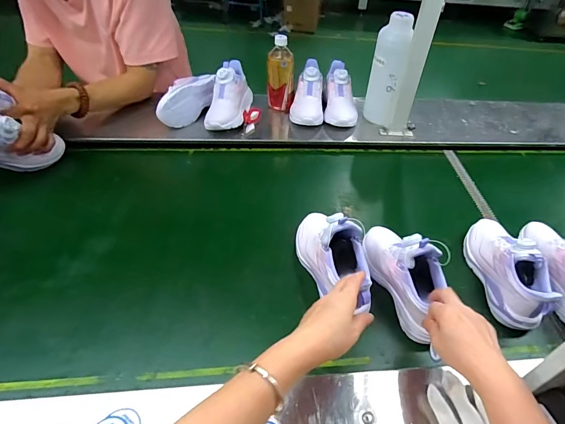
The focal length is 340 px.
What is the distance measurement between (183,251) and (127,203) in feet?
0.573

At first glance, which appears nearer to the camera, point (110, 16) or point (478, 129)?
point (110, 16)

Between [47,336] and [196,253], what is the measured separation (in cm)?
24.4

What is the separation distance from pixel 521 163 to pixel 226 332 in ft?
2.745

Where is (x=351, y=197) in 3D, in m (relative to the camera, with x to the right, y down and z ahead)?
(0.159, -0.033, 0.762)

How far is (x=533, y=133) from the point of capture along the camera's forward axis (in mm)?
893

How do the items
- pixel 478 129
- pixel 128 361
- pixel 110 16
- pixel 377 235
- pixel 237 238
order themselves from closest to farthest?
pixel 128 361 → pixel 377 235 → pixel 237 238 → pixel 110 16 → pixel 478 129

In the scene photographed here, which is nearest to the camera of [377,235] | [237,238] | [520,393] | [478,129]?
[520,393]

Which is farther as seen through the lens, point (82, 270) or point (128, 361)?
point (82, 270)

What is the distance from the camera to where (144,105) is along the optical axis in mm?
993

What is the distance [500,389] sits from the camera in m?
0.316

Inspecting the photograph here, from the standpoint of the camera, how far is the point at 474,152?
35.13 inches

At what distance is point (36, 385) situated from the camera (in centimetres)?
47.9

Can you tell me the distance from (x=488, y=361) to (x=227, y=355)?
34.4cm

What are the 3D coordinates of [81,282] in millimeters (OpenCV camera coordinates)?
(-327, 116, 606)

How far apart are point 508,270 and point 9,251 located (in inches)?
32.92

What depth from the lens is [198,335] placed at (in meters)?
0.539

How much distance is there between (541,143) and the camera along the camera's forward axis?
34.08 inches

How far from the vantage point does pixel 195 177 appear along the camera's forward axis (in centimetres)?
82.4

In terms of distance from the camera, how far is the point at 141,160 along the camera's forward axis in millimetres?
833

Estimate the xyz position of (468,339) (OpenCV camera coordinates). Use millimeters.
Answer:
(209, 143, 364)

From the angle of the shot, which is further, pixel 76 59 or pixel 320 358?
pixel 76 59

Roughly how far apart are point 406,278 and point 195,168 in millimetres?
552
